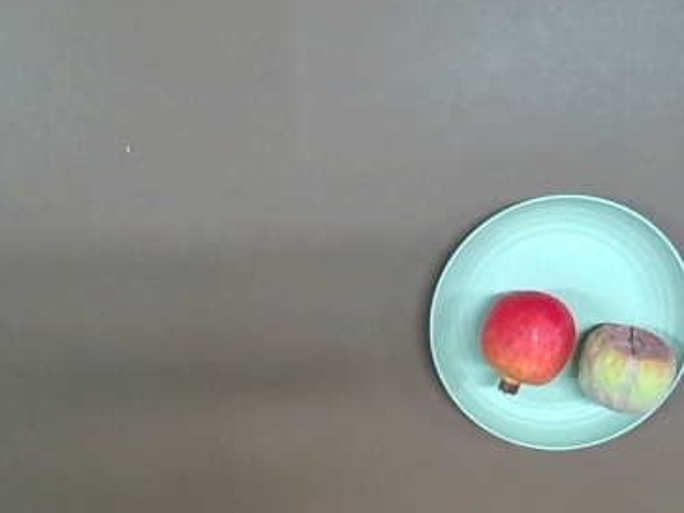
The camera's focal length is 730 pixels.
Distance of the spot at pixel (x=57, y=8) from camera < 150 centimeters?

yes

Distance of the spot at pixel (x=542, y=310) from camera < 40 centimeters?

no

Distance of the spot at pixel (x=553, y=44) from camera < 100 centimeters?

yes

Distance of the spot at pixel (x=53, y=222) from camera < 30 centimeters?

no

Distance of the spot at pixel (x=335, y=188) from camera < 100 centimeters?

yes

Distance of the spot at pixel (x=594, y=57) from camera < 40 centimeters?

no

